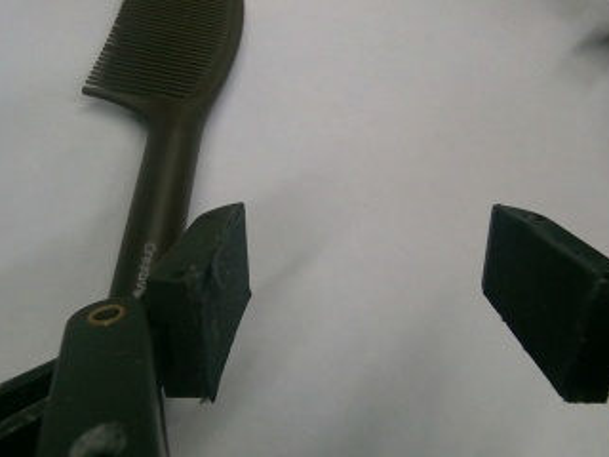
The spot at (429,96) sits two hundred twenty-five millimetres from the camera.
In camera coordinates, the spot at (434,69) has a depth of two hundred thirty-six millimetres.
Looking through the camera, the spot at (372,372) is about one hundred fifty-five millimetres away.
The depth of the spot at (109,332) is sixty-six millimetres.
Comparing how far the spot at (19,189) and the spot at (539,237) are from the camera, the farther is the spot at (19,189).
